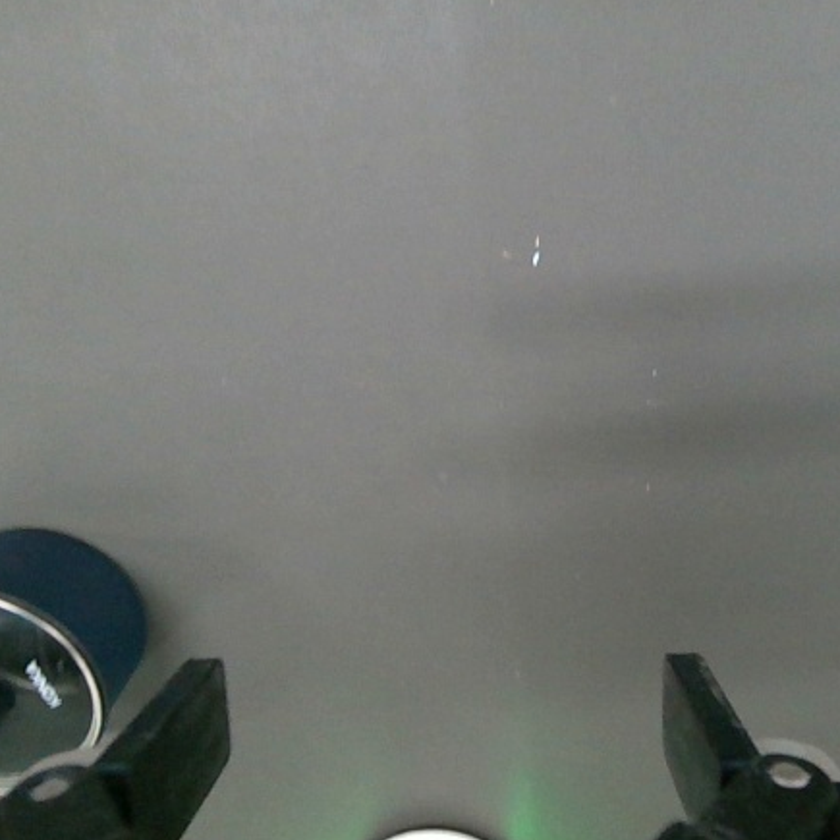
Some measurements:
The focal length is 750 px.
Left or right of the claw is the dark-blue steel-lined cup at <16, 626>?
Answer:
left
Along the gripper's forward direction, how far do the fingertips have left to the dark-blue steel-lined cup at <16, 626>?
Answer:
approximately 30.4 cm
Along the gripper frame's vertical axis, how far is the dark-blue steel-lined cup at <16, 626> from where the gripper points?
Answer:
down 9.6 cm
